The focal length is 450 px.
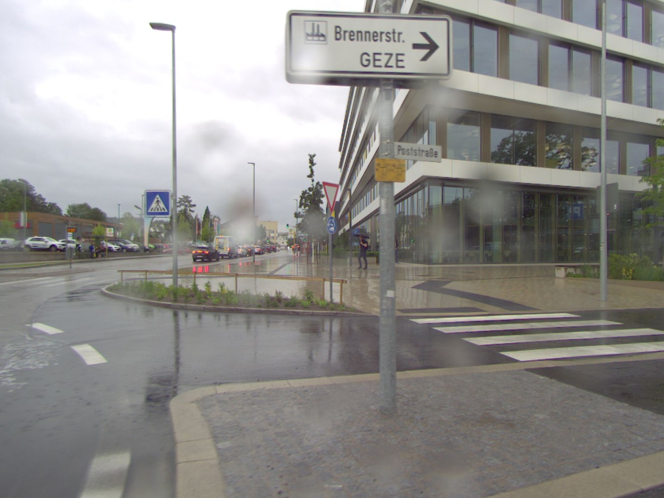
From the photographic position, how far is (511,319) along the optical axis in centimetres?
869

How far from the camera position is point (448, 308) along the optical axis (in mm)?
9974

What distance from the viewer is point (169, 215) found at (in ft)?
45.5

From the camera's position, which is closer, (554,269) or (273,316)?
(273,316)

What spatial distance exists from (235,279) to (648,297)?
11.1 m

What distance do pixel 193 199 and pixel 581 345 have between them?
11.3 m

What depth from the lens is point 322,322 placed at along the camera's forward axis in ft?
37.6

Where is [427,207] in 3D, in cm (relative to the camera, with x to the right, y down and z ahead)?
(90, -38, 432)

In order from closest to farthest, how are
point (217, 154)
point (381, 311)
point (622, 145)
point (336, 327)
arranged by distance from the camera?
1. point (381, 311)
2. point (336, 327)
3. point (217, 154)
4. point (622, 145)

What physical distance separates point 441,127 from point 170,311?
38.2 feet

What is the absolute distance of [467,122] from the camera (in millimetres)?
4175

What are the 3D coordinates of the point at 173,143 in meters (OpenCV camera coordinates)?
(-4.93, -3.15, 13.64)

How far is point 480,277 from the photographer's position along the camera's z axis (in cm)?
1539

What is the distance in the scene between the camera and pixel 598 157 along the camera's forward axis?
12.8m

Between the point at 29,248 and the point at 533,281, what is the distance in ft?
132

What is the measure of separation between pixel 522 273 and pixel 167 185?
12945mm

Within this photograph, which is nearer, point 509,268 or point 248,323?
point 248,323

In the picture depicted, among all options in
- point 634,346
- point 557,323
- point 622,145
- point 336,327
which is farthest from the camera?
point 622,145

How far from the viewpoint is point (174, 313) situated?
37.8 feet

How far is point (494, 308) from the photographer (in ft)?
32.7

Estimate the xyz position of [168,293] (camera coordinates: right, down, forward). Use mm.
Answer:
(-4238, 1106, 11371)

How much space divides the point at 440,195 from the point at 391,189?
46 cm

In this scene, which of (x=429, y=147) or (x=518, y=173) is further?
(x=518, y=173)
